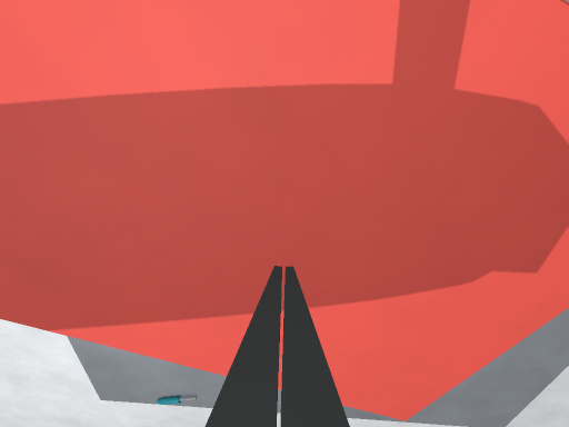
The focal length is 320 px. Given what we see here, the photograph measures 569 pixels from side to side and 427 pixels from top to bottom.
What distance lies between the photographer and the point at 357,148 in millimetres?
109

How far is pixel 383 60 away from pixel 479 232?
7.9 cm

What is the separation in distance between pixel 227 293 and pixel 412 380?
0.127 m

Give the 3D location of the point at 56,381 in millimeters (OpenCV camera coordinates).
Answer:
(-232, 171, 322)

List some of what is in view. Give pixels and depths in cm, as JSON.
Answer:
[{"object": "plug", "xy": [175, 399], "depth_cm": 32.1}, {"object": "box", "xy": [289, 169], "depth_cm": 11.4}]

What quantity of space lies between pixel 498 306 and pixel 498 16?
12.4 centimetres

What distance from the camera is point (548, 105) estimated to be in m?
0.098

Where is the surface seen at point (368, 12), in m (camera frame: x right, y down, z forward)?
(0.023, -0.055, 0.087)

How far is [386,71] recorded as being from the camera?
95 mm

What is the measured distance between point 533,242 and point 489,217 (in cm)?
2.5

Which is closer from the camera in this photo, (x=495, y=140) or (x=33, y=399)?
(x=495, y=140)

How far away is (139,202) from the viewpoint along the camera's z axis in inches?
4.90

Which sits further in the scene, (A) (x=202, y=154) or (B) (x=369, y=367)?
(B) (x=369, y=367)

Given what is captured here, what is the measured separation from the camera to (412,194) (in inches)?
4.64

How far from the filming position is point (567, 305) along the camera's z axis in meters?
0.148

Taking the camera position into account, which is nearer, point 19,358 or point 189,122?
point 189,122

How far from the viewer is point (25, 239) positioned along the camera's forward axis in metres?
0.138

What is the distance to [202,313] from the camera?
161 mm
